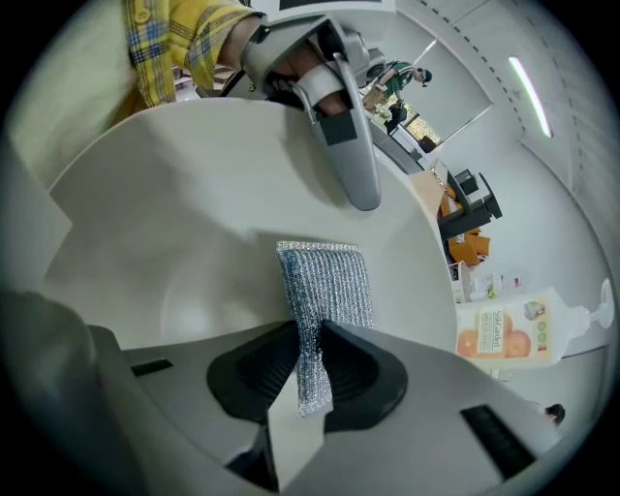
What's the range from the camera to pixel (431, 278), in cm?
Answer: 11.0
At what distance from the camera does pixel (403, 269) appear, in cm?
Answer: 12.4
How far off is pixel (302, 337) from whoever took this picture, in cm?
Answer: 9.7
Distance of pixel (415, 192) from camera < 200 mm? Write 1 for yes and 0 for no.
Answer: 1
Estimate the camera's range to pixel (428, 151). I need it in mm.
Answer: 2478
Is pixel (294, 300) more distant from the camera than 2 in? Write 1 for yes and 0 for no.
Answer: 1
